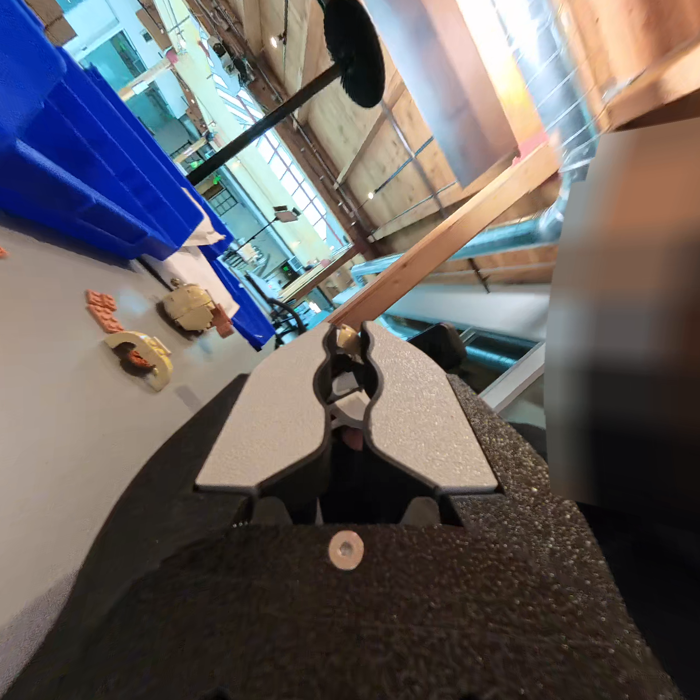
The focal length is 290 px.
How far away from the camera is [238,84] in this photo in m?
4.851

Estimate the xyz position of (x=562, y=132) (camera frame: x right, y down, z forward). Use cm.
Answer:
(113.1, -115.8, 156.4)

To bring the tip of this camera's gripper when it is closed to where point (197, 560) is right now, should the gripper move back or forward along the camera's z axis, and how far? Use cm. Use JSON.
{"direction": "back", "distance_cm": 9.5}

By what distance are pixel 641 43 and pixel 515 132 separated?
25.77 inches

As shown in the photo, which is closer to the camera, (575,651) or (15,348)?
(575,651)

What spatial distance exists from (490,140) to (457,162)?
0.274 meters

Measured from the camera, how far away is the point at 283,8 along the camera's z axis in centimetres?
390.2

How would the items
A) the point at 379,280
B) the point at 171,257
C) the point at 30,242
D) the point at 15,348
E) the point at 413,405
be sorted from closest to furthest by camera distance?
the point at 413,405 < the point at 15,348 < the point at 30,242 < the point at 171,257 < the point at 379,280

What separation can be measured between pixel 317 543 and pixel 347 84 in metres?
1.984

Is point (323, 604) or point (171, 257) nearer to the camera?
point (323, 604)

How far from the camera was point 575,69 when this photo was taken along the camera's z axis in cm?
139.3

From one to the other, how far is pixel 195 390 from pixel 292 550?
248 mm

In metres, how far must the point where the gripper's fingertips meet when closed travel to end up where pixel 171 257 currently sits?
0.363

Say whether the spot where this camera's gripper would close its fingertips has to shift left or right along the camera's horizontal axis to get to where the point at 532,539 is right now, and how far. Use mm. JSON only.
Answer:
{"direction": "right", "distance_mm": 35}

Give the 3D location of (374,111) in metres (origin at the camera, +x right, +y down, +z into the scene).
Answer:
(0.315, -3.095, 3.815)

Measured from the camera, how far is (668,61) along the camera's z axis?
1.443 meters

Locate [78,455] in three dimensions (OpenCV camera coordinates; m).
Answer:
(-0.118, 0.046, 0.128)

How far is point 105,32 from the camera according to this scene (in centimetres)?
468.9

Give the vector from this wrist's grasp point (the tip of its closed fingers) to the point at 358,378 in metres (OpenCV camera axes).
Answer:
(0.008, 0.035, 0.111)

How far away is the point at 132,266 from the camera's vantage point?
1.119 ft

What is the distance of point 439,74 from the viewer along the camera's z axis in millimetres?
1828

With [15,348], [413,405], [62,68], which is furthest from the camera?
[62,68]

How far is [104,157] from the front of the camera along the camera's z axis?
34.7cm

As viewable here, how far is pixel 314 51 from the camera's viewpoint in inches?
151.61

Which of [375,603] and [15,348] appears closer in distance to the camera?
[375,603]

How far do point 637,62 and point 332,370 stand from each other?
9.011 feet

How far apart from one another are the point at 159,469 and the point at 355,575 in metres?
0.048
